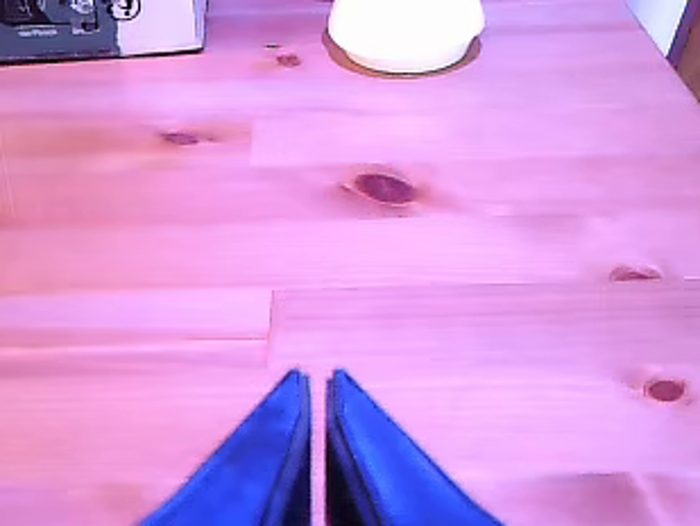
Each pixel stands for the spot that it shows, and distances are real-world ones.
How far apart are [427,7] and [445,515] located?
0.469m

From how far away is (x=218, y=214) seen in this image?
431 millimetres

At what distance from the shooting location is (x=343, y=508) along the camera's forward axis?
0.109 m

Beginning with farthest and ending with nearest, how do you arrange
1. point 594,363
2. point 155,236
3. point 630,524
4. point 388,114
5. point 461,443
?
point 388,114 > point 155,236 > point 594,363 > point 461,443 > point 630,524

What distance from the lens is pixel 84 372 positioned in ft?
1.146

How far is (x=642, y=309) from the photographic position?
1.233 feet

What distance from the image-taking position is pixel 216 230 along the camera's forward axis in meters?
0.421

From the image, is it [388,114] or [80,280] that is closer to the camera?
[80,280]

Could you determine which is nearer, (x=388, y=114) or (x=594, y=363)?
(x=594, y=363)

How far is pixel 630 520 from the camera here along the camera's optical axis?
29.8 cm

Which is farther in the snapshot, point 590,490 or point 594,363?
point 594,363

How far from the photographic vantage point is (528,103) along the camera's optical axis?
0.512 metres

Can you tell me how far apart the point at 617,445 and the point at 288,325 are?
0.388 ft

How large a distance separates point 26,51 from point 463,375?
34.7 centimetres

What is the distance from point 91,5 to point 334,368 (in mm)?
304

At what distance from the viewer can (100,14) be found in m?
0.558

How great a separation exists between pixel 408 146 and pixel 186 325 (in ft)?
0.521

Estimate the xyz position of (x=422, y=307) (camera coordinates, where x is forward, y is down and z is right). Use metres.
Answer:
(0.378, 0.016, 0.026)

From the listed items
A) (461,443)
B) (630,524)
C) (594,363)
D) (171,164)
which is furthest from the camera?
(171,164)

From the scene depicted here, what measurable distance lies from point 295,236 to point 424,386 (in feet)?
0.332

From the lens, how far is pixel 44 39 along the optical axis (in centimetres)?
56.3

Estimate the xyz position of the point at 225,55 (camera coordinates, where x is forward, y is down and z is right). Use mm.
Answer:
(571, -117, -71)

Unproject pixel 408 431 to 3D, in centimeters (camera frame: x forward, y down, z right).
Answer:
(32.7, 5.3, 1.8)
